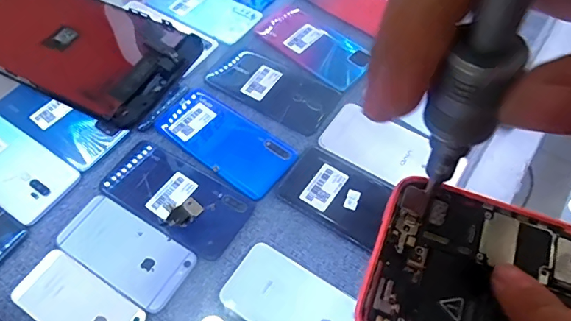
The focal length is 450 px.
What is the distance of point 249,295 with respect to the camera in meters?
0.41

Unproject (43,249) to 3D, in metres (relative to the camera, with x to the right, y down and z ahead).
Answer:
(-0.240, 0.088, 0.443)

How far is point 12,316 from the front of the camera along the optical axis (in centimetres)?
41.1

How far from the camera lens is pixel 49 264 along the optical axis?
1.409 ft

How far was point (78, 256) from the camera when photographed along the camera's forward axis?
1.422ft

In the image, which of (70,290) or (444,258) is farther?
(70,290)

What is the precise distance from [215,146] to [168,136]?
0.06 metres

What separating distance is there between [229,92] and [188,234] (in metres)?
0.18

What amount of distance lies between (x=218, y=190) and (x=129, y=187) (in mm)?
94

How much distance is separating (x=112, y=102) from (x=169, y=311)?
0.922ft

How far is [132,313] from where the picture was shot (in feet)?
1.32

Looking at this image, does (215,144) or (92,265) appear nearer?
(92,265)

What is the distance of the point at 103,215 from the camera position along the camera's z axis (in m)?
0.46

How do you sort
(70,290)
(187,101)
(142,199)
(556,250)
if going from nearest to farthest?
(556,250)
(70,290)
(142,199)
(187,101)

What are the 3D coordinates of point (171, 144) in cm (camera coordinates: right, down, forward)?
(-12.9, -1.8, 50.1)

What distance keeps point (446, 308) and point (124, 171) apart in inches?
16.48

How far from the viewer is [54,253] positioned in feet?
1.43

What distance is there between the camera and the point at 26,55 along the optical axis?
0.643 feet

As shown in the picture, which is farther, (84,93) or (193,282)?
(193,282)

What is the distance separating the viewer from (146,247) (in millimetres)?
437

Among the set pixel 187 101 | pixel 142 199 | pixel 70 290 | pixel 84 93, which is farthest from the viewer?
pixel 187 101

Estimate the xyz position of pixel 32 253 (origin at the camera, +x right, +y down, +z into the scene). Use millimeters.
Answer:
(-249, 92, 440)

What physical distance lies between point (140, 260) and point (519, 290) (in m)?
0.37
